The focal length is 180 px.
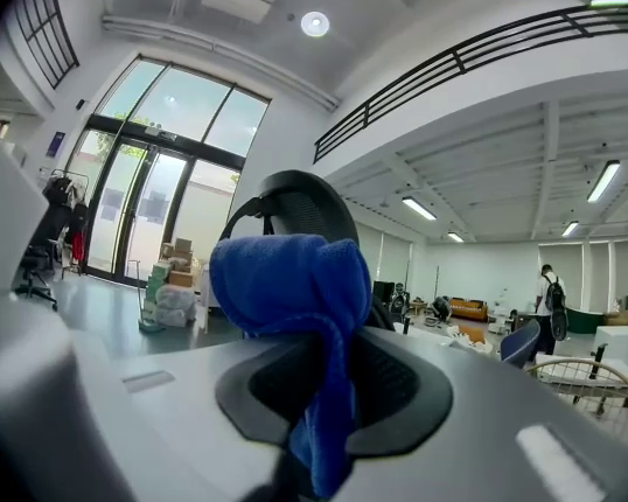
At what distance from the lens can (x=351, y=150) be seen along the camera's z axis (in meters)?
2.135

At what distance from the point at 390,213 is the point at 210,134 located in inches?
177.36

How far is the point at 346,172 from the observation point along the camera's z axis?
2.356 meters

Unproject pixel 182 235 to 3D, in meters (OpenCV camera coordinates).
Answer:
(-2.319, -0.247, 2.800)

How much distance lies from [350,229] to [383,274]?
5.145m

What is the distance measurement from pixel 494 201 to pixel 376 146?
8.974 ft

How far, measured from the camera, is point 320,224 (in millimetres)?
242

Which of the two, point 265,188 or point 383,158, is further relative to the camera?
point 383,158

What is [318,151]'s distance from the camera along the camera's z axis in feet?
11.316

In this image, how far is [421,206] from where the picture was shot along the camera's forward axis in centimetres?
268.9

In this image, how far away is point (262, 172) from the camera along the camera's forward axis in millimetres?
3119

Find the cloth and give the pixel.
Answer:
[300, 297]

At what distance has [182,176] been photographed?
8.892 ft

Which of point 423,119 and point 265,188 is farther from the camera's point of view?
point 423,119

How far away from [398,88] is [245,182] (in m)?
2.871

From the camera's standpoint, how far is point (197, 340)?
63.70 inches

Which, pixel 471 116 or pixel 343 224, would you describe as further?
pixel 471 116

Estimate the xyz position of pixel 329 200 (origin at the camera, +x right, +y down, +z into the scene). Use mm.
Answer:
(20, -67, 225)
